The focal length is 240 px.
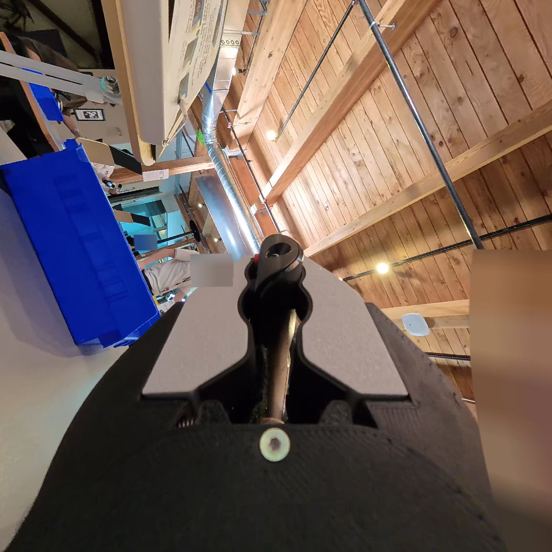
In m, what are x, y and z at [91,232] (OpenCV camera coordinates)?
(-0.257, -0.060, 0.338)

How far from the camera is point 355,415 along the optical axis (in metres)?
0.063

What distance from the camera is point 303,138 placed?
300.1 centimetres

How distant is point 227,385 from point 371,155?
3214 mm

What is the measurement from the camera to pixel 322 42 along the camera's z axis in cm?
274.3

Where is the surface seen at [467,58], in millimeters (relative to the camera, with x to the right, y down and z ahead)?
(1441, -1633, 1850)

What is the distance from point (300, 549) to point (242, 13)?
4007 mm

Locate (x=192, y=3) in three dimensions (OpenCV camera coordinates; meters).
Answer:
(-0.071, -0.231, 0.208)

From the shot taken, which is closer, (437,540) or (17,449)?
(437,540)

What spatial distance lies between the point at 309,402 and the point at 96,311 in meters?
0.351

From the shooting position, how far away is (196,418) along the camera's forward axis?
6.3cm

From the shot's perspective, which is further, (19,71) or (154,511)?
(19,71)

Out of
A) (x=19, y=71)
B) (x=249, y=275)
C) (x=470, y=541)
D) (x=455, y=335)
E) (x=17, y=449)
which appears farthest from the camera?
(x=455, y=335)

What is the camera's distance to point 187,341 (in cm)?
7.6

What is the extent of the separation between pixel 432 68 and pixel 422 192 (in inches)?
39.65

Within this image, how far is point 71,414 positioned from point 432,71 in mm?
2988

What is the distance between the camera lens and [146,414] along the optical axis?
0.057 m

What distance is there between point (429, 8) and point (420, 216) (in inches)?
63.47

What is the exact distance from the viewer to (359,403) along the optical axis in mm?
61

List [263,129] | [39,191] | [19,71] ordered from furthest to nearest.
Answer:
[263,129]
[39,191]
[19,71]

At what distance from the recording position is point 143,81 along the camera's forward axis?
0.192 meters

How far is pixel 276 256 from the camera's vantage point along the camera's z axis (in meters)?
0.118
